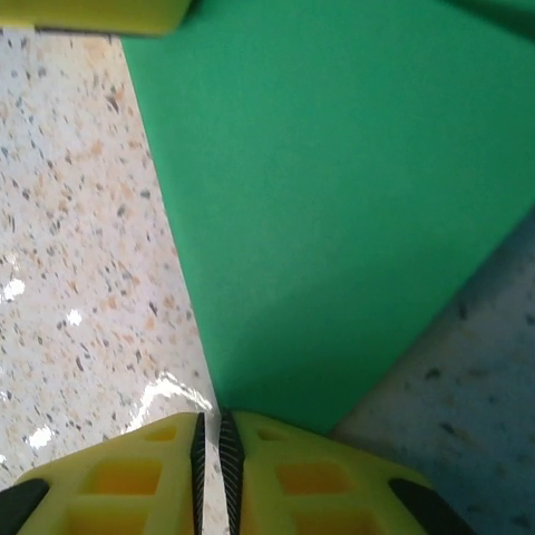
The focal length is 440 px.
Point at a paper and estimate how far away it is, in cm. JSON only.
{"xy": [342, 190], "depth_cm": 6.4}
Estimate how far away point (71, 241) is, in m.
0.107
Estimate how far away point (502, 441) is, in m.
0.063
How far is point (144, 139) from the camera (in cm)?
8.6
